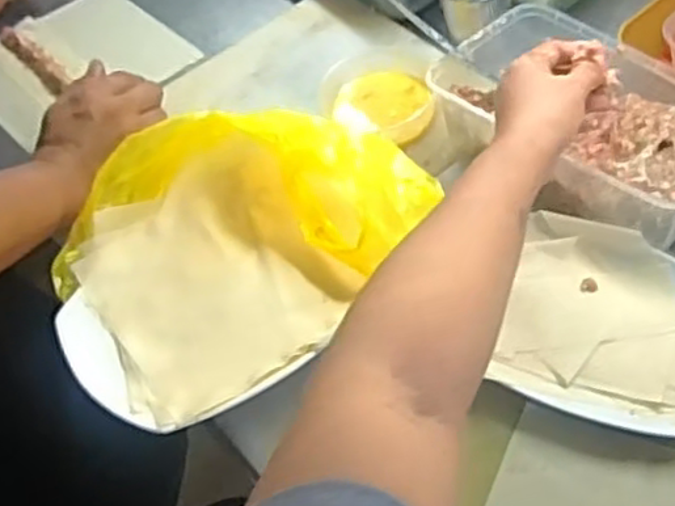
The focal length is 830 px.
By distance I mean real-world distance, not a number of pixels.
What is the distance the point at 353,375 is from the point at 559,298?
0.303m

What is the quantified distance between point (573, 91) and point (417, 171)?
0.550 ft

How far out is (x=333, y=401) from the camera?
0.373 metres

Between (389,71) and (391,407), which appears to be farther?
(389,71)

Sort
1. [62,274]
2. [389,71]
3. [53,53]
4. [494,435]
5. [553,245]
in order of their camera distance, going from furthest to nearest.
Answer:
[53,53] → [389,71] → [62,274] → [553,245] → [494,435]

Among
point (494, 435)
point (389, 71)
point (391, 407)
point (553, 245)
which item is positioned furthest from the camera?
point (389, 71)

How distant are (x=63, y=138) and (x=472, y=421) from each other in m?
0.431

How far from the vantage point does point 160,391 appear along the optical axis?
0.646 metres

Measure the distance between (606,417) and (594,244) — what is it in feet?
0.481

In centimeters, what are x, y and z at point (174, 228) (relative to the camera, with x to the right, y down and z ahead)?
(-13.6, -2.0, 75.3)

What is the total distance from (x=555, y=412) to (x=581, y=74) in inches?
9.72

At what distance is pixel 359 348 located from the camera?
1.289ft

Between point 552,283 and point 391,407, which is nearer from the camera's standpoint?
point 391,407

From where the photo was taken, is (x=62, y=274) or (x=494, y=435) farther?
(x=62, y=274)

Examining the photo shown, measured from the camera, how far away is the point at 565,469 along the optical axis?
0.567 meters

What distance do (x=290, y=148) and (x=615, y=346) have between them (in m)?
0.302

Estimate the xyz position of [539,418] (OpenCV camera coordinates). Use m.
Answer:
(0.146, 0.121, 0.588)

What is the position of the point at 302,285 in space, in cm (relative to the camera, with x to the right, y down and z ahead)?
(-2.7, 2.6, 68.9)

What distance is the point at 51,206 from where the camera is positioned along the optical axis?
2.417 feet

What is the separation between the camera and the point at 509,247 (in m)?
0.496

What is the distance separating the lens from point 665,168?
642 millimetres

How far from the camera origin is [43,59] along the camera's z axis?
978 millimetres

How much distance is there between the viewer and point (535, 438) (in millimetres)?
582
